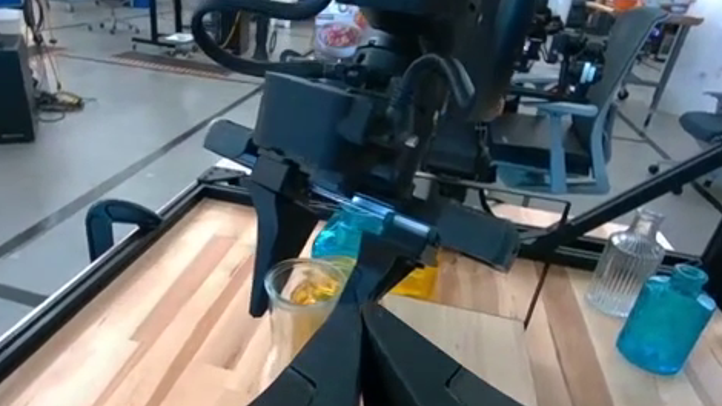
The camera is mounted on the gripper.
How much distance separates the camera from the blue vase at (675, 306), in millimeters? That's 494 millimeters.
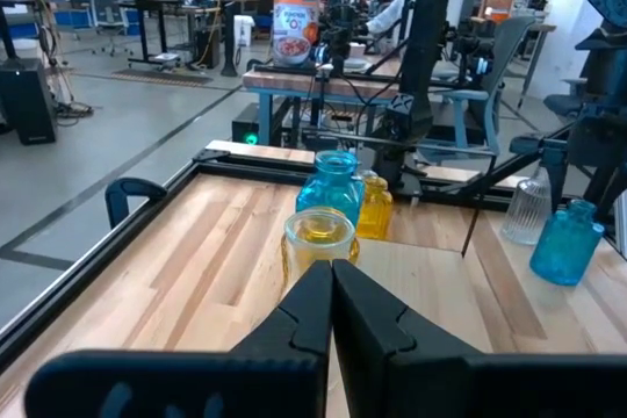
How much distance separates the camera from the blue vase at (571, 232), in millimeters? That's 487 millimeters.
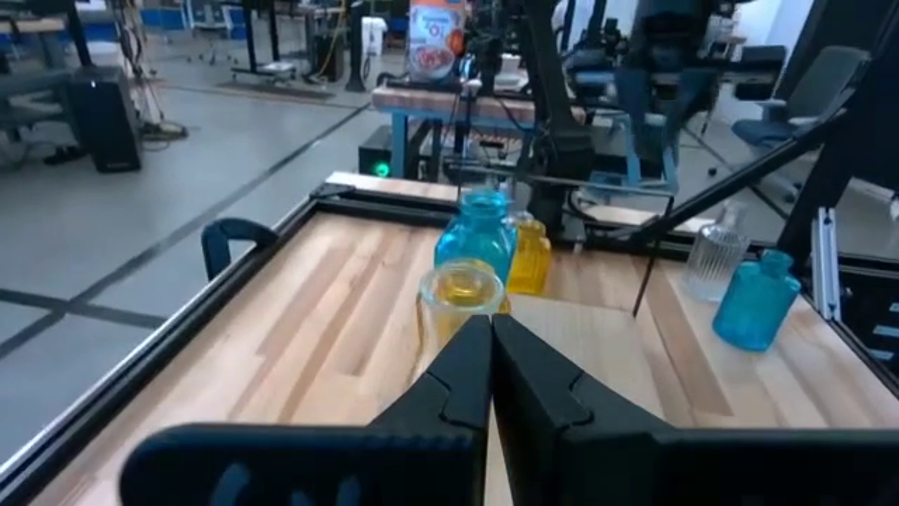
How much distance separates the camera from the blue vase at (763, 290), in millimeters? That's 497 millimeters.
